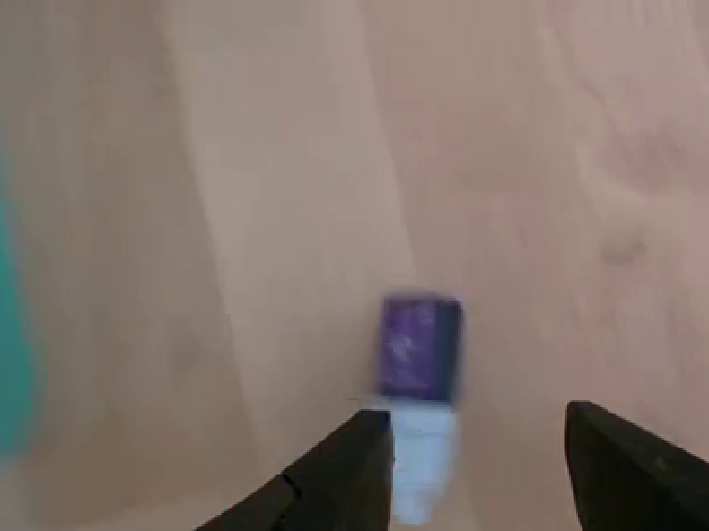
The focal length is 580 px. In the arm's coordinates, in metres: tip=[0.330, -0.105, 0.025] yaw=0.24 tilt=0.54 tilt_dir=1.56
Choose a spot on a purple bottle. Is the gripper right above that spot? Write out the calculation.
Purple bottle: pixel (420, 365)
Where the gripper would land: (458, 420)
Error right in the image ≈ -0.009 m
Error up in the image ≈ 0.013 m
Image right, in the arm's axes = (cos(yaw), sin(yaw)) = (cos(0.24), sin(0.24)) = (0.971, 0.238)
Image up, in the arm's axes = (-sin(yaw), cos(yaw)) = (-0.238, 0.971)
Move = error right * image right + error up * image up = -0.009 * (0.971, 0.238) + 0.013 * (-0.238, 0.971) = (-0.012, 0.010) m
New position = tip + move = (0.330, -0.105) + (-0.012, 0.010) = (0.318, -0.095) m
Length of the move = sqrt((-0.012)^2 + 0.010^2) = 0.016 m
Lined up (within 0.02 m)? 0.016 < 0.02, so yes
